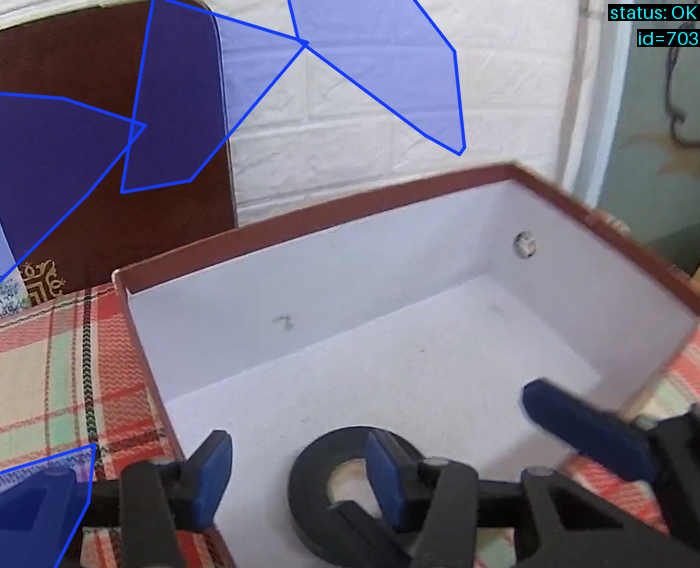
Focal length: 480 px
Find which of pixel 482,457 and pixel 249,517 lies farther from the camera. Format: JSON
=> {"result": "pixel 482,457"}
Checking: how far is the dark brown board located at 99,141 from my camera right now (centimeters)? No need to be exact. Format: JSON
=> {"result_cm": 34}
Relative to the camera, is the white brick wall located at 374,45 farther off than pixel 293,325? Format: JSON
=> {"result": true}
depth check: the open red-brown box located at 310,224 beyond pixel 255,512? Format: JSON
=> {"result": true}
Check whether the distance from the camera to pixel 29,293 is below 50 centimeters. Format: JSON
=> {"result": true}
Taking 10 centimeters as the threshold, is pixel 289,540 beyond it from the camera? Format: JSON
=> {"result": true}
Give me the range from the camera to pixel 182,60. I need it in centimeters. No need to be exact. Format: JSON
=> {"result_cm": 34}
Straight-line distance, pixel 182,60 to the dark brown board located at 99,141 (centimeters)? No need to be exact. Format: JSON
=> {"result_cm": 9}
